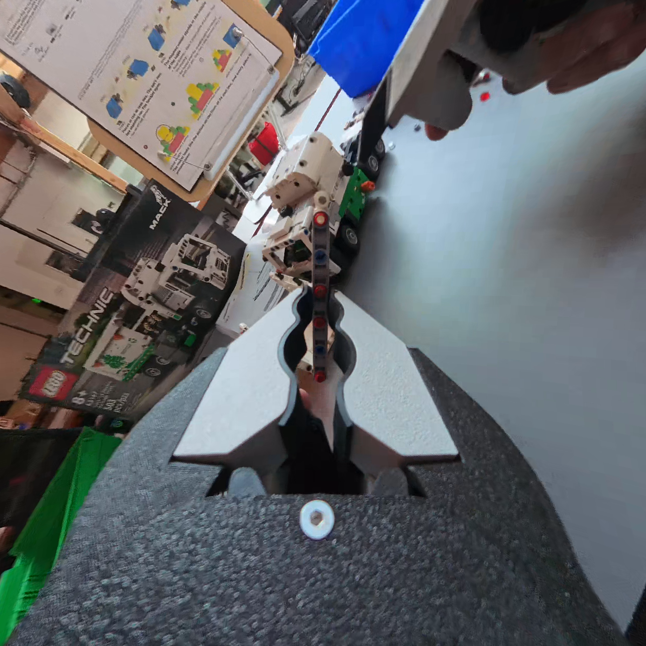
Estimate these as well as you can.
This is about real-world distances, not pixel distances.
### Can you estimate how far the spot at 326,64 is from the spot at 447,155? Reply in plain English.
I get 14.2 in.

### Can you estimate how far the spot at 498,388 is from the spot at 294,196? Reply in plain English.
I get 9.8 in.

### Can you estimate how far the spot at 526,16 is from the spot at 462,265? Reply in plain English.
I get 5.0 in.

